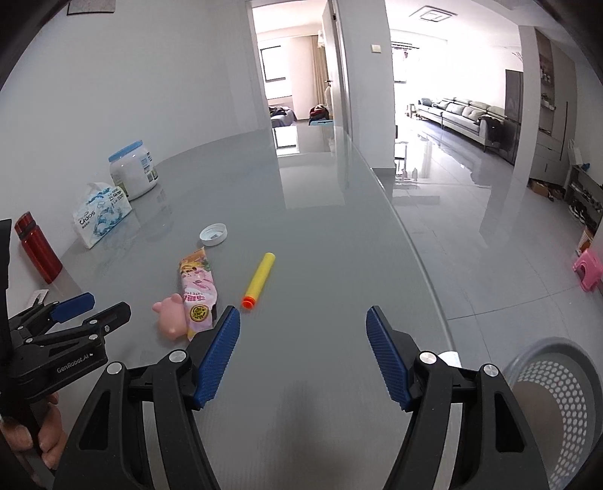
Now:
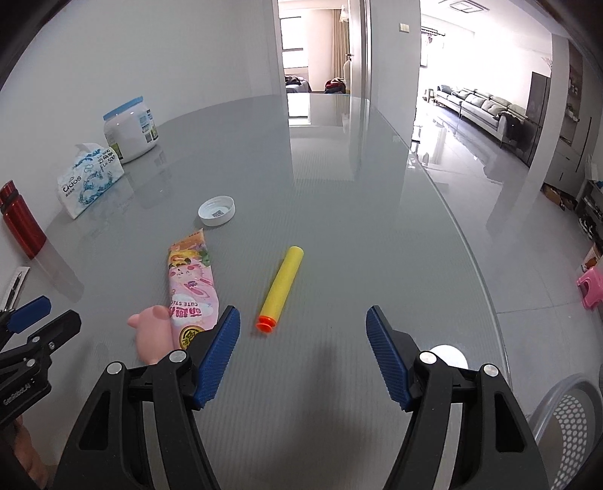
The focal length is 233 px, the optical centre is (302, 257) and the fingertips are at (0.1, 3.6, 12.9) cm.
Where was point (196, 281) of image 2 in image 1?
[200, 280]
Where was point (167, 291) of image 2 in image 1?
[180, 288]
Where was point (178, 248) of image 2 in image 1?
[187, 261]
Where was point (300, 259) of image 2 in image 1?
[273, 263]
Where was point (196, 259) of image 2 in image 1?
[200, 267]
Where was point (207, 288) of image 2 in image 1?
[209, 284]
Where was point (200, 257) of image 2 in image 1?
[203, 266]
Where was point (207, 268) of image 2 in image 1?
[208, 272]
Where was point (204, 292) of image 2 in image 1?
[207, 287]
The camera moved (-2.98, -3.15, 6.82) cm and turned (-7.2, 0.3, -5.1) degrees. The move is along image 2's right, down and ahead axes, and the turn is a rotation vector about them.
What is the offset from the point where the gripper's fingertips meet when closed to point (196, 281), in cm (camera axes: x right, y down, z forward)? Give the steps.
Match in image 1: (200, 280)
Lens distortion: small
Corrected for the turn = (200, 280) rotated by (7.2, -0.3, 5.1) degrees = (198, 241)
Disparity in y = 241 - 281 = -40 px
Pixels from centre = 241 - 257 = -16 px
Depth = (focal length × move down - pixels from centre × move ahead) / disparity = (233 × (-3.15) - (-16) × 6.82) / (-40) = (-733.95 - (-109.12)) / (-40) = -624.83 / (-40) = 15.6 cm
Right of the camera ≈ -7.7 cm
Down from the camera ≈ 1.8 cm
From the fingertips = (right, down, depth) - fingertips = (-7.7, 1.8, 15.6) - (0.1, 3.6, 12.9) = (-7.8, -1.8, 2.7) cm
Between the fingers? no
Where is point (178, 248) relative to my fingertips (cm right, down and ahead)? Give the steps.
Match in image 1: (187, 261)
Lens distortion: noticeable, but triangulation still works here
Corrected for the turn = (187, 261) rotated by (7.2, -0.3, 5.1) degrees = (186, 221)
Disparity in y = 221 - 248 = -27 px
Pixels from centre = 221 - 257 = -36 px
Depth = (focal length × move down - pixels from centre × move ahead) / disparity = (233 × (-3.15) - (-36) × 6.82) / (-27) = (-733.95 - (-245.52)) / (-27) = -488.43 / (-27) = 18.1 cm
Right of the camera ≈ -10.7 cm
Down from the camera ≈ -0.8 cm
From the fingertips = (right, down, depth) - fingertips = (-10.7, -0.8, 18.1) - (0.1, 3.6, 12.9) = (-10.8, -4.4, 5.2) cm
Between the fingers? no
